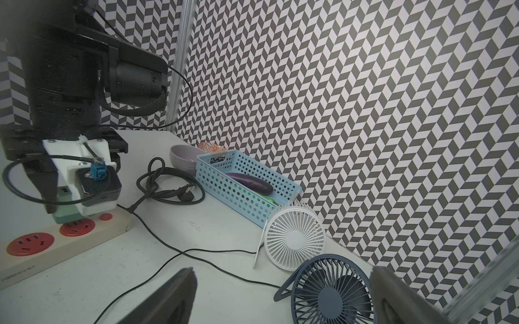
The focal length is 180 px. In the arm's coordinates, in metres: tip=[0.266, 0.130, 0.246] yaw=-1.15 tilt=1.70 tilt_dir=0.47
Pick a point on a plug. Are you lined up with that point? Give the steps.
Plug: at (65, 218)
Spot straight below the gripper: below the image
Gap right in the image ≈ -0.263 m
Gap up in the image ≈ 0.153 m
Image right, in the arm's axes = (cos(yaw), sin(yaw)) = (cos(-1.15), sin(-1.15)) = (0.408, -0.913)
Image up, in the arm's axes = (-sin(yaw), cos(yaw)) = (0.913, 0.408)
Move = gap right · image right + gap up · image up = -0.263 · (0.408, -0.913) + 0.153 · (0.913, 0.408) = (0.032, 0.303) m
Target = tip + move = (0.266, 0.130) + (0.032, 0.303) = (0.298, 0.433) m
Length of the move = √(0.032² + 0.303²) = 0.305 m
Lined up (within 0.02 m)? 0.305 ≥ 0.02, so no
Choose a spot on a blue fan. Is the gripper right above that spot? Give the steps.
Blue fan: at (331, 292)
Spot straight below the gripper: below the image
Gap right in the image ≈ 0.135 m
Gap up in the image ≈ 0.124 m
Image right, in the arm's axes = (cos(yaw), sin(yaw)) = (cos(-1.15), sin(-1.15)) = (0.408, -0.913)
Image up, in the arm's axes = (-sin(yaw), cos(yaw)) = (0.913, 0.408)
Move = gap right · image right + gap up · image up = 0.135 · (0.408, -0.913) + 0.124 · (0.913, 0.408) = (0.168, -0.073) m
Target = tip + move = (0.266, 0.130) + (0.168, -0.073) = (0.434, 0.057) m
Length of the move = √(0.168² + (-0.073)²) = 0.183 m
Lined up (within 0.02 m)? 0.183 ≥ 0.02, so no
